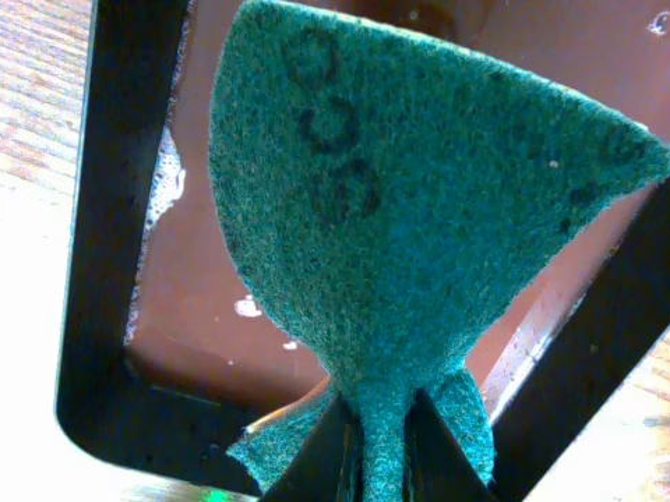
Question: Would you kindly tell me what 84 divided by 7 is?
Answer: It is 12.

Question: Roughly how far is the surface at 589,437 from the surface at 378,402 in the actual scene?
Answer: 200 millimetres

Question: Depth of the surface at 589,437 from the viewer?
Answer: 221 millimetres

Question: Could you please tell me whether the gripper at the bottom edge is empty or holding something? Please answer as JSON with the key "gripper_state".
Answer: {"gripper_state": "holding something"}

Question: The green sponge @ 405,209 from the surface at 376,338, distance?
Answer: 23 millimetres

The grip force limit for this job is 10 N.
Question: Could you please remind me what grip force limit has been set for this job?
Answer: The grip force limit is 10 N.

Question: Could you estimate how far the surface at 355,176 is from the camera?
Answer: 70 millimetres

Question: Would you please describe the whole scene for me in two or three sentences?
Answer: A dark gripper is pinching a teal-green, sponge-like piece with dark ring marks on it. Behind it is a black-rimmed tray containing brownish liquid with patches of bubbles. The tray rests on a light surface with a wood grain.

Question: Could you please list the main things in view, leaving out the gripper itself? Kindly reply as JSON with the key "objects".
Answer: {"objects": ["teal-green sponge-like piece", "black-rimmed tray", "brownish liquid with bubbles", "light wood-grain surface"]}

